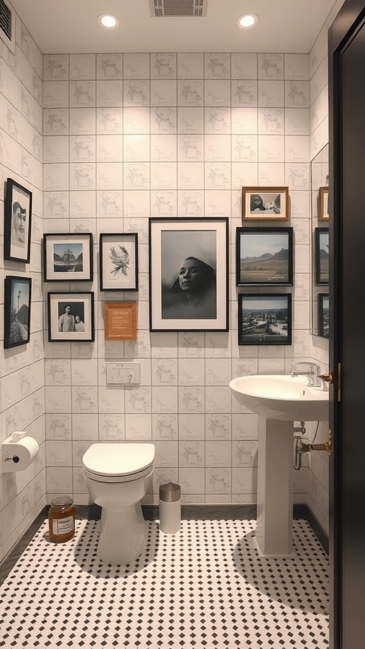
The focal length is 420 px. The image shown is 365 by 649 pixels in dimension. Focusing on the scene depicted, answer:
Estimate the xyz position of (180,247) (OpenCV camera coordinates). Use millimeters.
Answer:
(-14, -473, 2557)

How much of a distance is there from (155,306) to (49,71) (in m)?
1.57

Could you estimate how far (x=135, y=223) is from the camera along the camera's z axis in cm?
257

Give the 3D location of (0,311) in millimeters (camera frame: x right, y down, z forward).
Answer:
(-874, -63, 2006)

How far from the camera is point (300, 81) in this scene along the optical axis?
2525 mm

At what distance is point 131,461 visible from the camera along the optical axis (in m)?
2.19

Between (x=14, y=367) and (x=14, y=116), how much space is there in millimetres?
1297

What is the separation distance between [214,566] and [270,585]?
0.98ft

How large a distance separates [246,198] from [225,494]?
6.07ft

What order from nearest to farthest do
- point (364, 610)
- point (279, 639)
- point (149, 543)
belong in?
point (364, 610) → point (279, 639) → point (149, 543)

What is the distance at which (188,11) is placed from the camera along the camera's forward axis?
83.0 inches

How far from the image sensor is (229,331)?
259 cm

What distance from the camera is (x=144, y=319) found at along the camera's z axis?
2.59 meters

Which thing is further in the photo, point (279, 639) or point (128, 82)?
point (128, 82)

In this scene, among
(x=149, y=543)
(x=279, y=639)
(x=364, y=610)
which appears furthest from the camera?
(x=149, y=543)

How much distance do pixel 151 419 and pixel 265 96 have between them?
2.11 meters

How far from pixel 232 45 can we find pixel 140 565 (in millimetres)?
2946

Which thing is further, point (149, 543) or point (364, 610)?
point (149, 543)

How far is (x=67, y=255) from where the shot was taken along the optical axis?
8.38 feet

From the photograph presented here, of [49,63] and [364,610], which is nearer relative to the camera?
[364,610]

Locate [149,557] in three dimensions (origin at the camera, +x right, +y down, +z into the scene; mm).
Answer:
(-178, 1244, 2225)

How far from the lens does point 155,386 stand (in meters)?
2.60

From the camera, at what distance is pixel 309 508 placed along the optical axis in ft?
8.54
